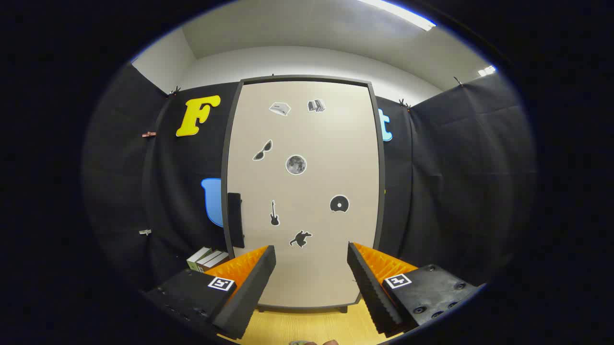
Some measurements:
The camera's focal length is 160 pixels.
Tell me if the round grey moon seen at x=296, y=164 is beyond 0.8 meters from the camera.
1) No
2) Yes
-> 1) No
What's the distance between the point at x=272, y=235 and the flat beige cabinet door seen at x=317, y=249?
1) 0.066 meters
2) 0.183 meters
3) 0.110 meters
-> 3) 0.110 meters
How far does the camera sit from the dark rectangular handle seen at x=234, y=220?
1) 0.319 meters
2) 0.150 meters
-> 1) 0.319 meters
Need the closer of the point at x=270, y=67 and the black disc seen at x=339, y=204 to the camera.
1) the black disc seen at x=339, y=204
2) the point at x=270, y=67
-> 1) the black disc seen at x=339, y=204
